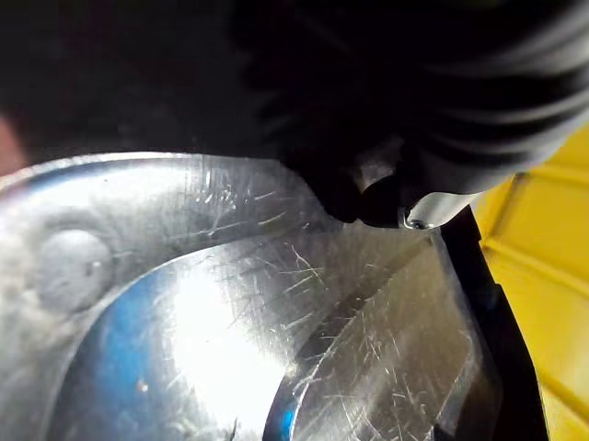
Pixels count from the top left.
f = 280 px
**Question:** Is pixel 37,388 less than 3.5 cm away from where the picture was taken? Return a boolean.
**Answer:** False

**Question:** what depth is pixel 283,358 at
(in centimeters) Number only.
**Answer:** 9.3

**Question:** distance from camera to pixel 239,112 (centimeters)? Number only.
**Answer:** 7.6

